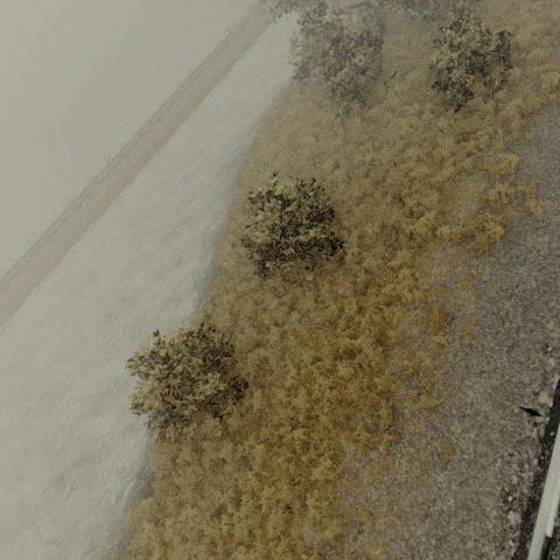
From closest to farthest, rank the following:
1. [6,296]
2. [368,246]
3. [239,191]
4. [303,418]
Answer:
[303,418], [368,246], [239,191], [6,296]

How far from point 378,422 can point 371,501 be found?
1.52 metres

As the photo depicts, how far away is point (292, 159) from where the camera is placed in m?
16.9

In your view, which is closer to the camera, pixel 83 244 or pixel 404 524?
pixel 404 524

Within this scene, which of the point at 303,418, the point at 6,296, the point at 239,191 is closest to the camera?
the point at 303,418

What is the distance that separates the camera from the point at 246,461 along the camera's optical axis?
10.4 metres

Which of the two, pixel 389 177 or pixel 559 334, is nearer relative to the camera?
pixel 559 334

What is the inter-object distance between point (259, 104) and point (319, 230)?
52.7 feet

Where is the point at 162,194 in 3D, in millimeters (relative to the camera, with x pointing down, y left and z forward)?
(-5599, 7505, 23738)

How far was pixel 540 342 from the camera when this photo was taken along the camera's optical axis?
7.87 m

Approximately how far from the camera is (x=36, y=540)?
13.4 metres

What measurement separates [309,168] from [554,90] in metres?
8.80

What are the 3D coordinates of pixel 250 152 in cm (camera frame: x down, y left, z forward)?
(-672, 154, 1893)

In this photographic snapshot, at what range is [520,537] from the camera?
6592 mm

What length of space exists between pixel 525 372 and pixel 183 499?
9.14 m

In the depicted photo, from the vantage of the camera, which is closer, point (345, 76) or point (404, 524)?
point (404, 524)

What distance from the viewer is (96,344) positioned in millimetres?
18119

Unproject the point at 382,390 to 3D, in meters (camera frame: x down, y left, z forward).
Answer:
(2.55, -2.42, 9.02)

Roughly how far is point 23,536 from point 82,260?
15.4 meters

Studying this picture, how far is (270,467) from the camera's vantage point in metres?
9.94
